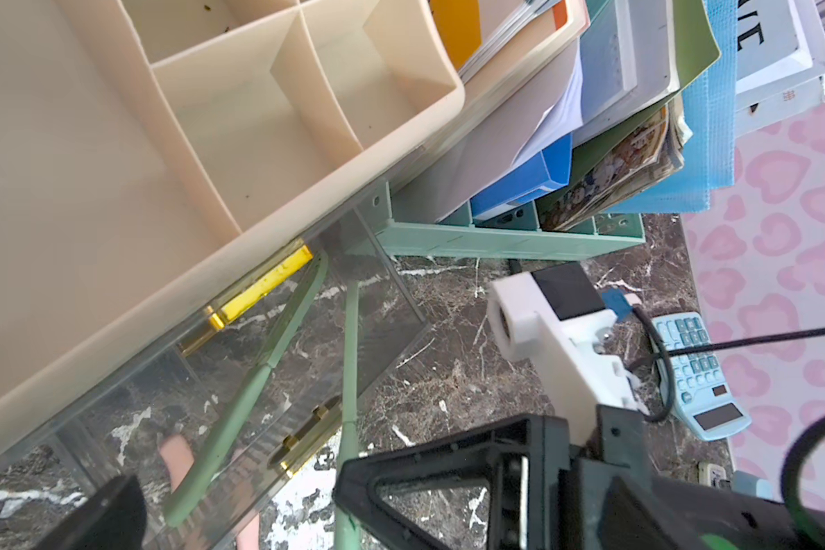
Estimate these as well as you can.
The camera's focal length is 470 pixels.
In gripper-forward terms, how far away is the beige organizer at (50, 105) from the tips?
8.2 cm
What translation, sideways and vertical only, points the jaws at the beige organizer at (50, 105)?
9.8 cm left and 5.7 cm up
